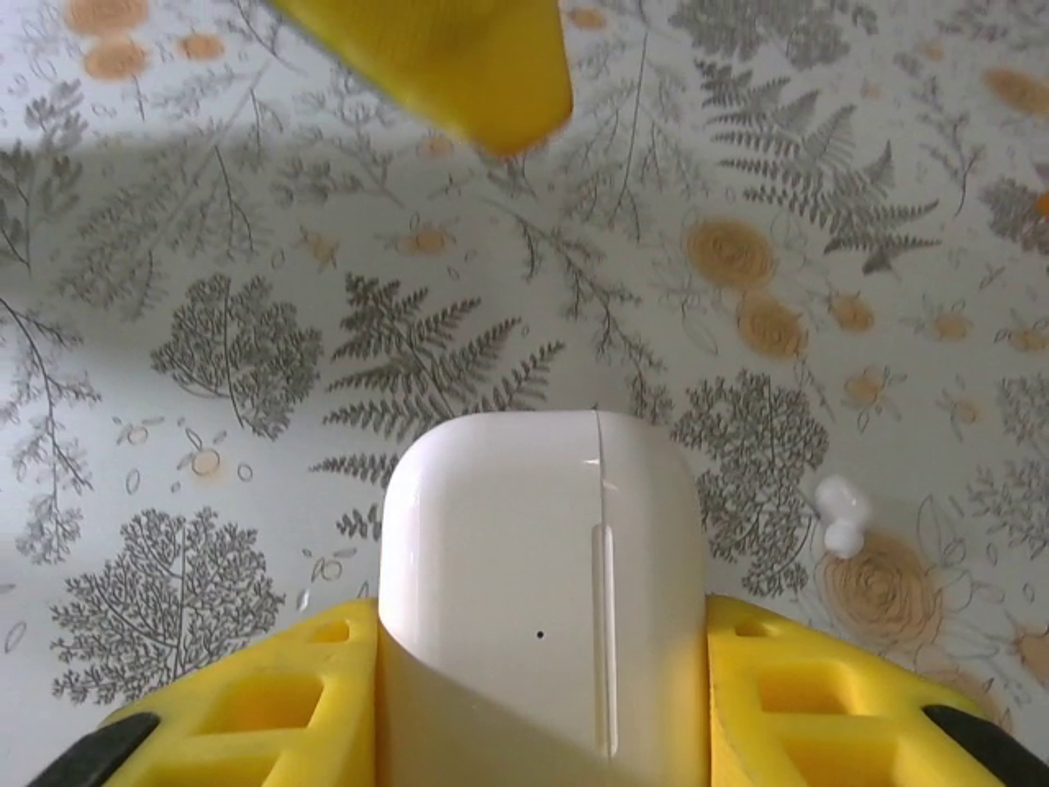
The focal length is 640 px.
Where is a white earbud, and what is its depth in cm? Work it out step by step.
Pixel: (840, 514)
Edge pixels: (836, 474), (854, 554)
Size in pixels = sqrt((854 - 836)**2 + (554 - 474)**2) = 82 px
Actual size ~ 2.7 cm
Distance = focal length * actual size / size in pixels = 640 * 2.7 / 82 = 21.1 cm
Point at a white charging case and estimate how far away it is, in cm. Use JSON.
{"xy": [541, 592], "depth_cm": 7.6}
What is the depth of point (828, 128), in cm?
33.1
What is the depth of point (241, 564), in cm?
19.7
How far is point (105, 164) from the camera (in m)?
0.271
